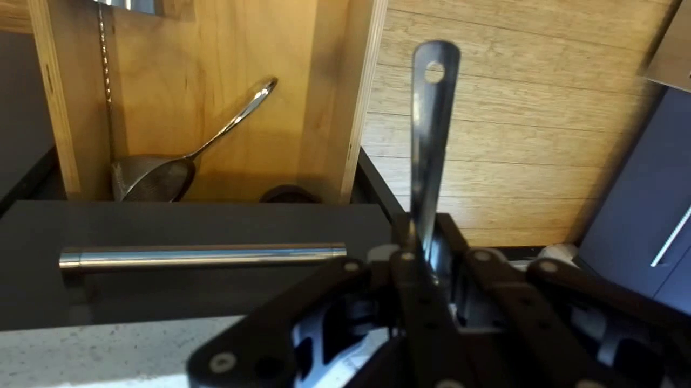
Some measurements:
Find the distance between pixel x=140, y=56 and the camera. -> About 39.4 centimeters.
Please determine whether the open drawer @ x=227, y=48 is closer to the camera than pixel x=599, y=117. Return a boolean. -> true
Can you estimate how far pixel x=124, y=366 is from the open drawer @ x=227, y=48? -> About 32.2 centimeters apart.
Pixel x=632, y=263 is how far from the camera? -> 142.5 centimeters.
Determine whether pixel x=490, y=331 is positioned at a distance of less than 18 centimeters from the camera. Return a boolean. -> true
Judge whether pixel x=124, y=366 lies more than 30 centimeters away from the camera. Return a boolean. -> false
